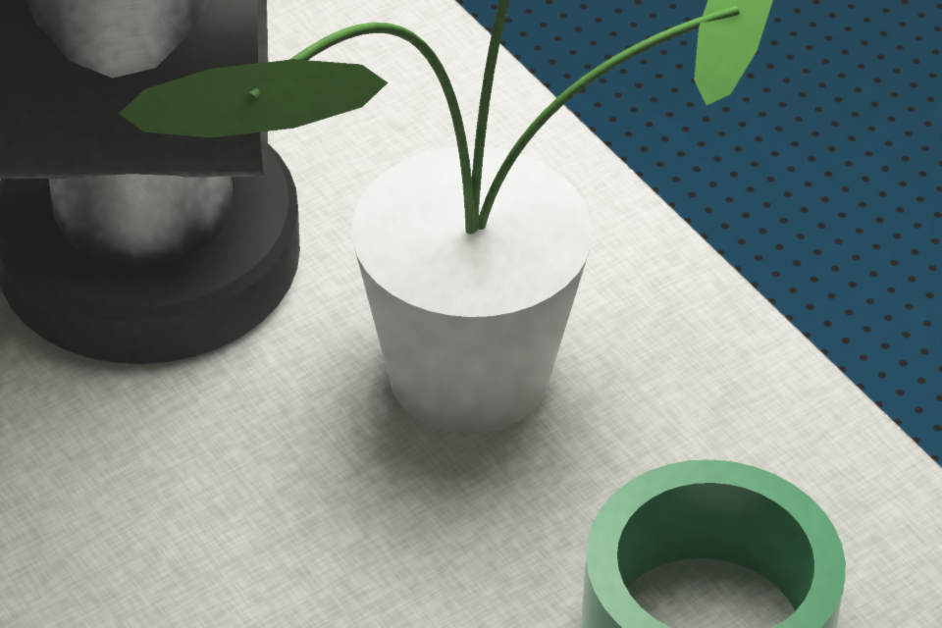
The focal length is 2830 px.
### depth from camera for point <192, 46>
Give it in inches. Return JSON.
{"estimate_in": 44.3}

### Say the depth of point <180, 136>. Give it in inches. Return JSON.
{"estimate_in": 44.9}

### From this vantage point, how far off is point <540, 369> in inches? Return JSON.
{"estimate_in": 46.3}

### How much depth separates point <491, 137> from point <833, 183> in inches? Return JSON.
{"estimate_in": 40.5}

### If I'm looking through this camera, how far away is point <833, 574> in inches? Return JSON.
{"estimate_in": 42.8}

